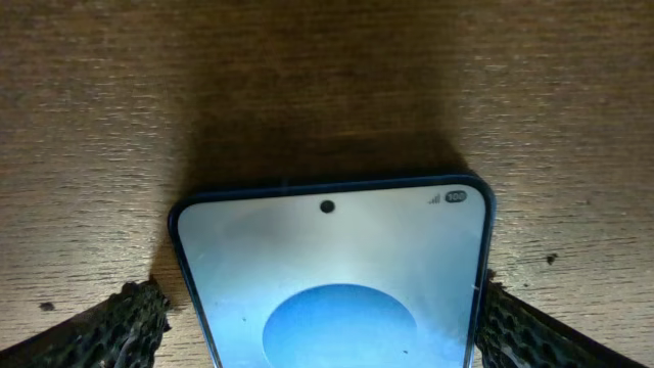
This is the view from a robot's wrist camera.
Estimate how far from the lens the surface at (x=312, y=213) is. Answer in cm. Roughly 7.7 centimeters.
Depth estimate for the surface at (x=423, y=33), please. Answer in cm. Roughly 6.9 centimeters.
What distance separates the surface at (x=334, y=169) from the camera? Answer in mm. Roughly 82 millimeters.
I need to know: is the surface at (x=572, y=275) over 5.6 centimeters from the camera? Yep.
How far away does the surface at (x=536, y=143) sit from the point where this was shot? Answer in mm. Roughly 80 millimeters.
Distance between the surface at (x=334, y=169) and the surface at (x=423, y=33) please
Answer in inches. Roughly 1.4 inches.
